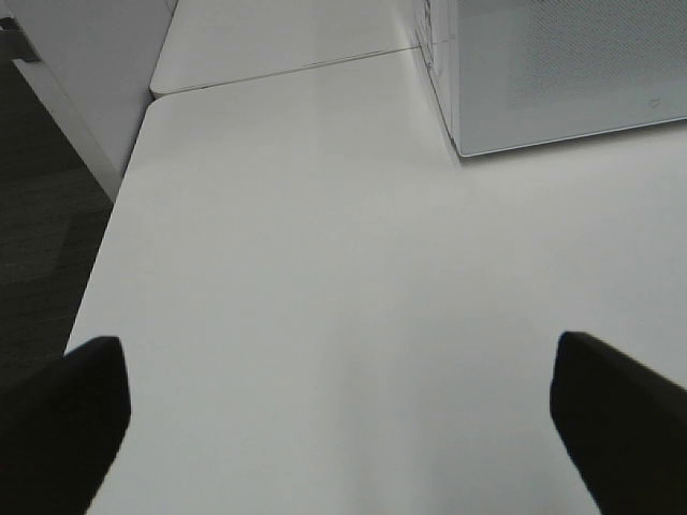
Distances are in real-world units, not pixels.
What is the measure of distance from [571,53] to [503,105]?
0.209 feet

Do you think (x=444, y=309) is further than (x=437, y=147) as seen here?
No

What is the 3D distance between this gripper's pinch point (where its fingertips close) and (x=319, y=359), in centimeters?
29.2

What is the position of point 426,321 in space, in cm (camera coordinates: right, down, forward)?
(6.6, 6.8, 41.1)

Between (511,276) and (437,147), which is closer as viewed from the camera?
(511,276)

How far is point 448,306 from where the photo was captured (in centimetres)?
41.6

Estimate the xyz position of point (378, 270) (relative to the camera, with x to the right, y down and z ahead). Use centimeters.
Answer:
(3.2, 3.2, 45.2)

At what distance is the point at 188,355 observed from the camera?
1.414 feet

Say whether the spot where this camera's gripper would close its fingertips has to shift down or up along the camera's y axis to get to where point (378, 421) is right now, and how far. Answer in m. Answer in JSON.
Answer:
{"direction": "down", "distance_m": 0.097}

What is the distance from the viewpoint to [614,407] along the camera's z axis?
0.099 meters

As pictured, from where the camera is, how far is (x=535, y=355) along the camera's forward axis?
1.232 feet

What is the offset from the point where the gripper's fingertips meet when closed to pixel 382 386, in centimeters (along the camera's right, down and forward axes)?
(3.0, 7.8, 26.0)

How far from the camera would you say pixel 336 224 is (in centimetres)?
49.8

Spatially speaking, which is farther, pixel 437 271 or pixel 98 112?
pixel 98 112

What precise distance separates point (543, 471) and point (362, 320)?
6.41 inches

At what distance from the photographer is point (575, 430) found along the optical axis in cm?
11.2

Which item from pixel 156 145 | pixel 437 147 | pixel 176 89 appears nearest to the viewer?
pixel 437 147

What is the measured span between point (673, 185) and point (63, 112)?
58.5 cm

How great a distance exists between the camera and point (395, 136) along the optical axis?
1.864 ft

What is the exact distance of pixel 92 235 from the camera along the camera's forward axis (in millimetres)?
1585

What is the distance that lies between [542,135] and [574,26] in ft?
0.339

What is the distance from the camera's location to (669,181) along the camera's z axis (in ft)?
1.487

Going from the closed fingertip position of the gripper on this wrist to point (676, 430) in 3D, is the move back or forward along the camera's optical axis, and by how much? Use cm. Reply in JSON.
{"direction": "back", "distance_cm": 3.8}

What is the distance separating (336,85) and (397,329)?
36.0 cm

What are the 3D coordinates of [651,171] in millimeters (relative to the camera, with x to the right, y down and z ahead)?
(269, -55, 465)

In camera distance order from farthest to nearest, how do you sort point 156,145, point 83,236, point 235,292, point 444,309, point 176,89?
point 83,236 > point 176,89 > point 156,145 > point 235,292 > point 444,309

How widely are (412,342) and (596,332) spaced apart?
129mm
